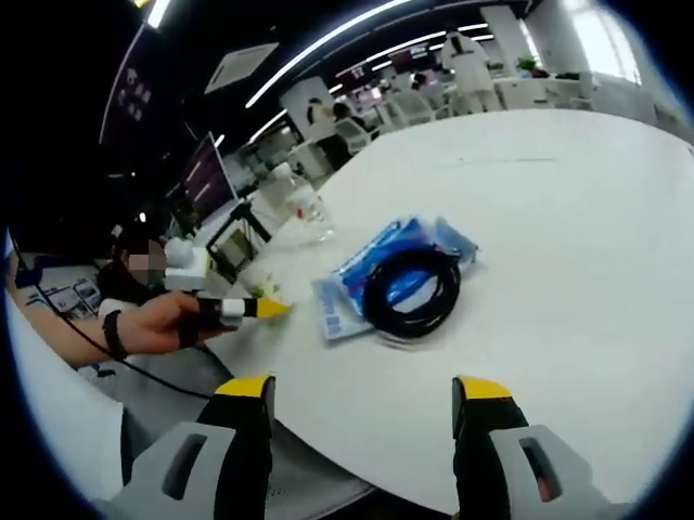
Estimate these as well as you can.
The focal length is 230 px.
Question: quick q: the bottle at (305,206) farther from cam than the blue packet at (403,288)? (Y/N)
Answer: Y

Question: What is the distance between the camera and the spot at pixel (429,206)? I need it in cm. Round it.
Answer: Around 38 cm

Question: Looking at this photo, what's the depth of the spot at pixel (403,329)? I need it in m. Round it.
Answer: Around 0.22 m

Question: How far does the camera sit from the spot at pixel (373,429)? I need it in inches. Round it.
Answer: Around 7 in

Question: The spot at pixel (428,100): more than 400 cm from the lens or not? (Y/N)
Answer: N

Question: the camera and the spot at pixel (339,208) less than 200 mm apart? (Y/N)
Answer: N

